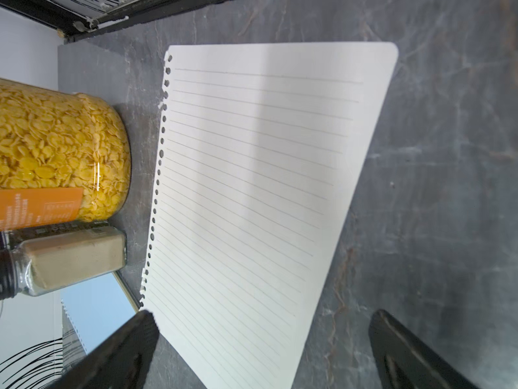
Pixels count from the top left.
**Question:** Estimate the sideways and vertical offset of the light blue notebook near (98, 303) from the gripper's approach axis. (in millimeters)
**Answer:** The gripper should go 244 mm left and 188 mm down.

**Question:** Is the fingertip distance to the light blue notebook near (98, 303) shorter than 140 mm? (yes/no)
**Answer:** no

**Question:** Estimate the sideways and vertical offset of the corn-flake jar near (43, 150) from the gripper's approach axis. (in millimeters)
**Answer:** The in-plane displacement from the gripper axis to the corn-flake jar near (43, 150) amounts to 185 mm left and 37 mm up.

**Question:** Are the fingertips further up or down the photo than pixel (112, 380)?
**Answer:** The fingertips are further up in the photo.

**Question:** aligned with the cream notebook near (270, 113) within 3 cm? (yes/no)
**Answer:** no

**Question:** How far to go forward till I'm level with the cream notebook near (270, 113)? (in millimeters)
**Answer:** 82 mm more.

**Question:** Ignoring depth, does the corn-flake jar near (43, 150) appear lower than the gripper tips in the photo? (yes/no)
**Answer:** No.

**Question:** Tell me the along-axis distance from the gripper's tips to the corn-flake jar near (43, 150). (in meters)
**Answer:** Still 0.12 m.

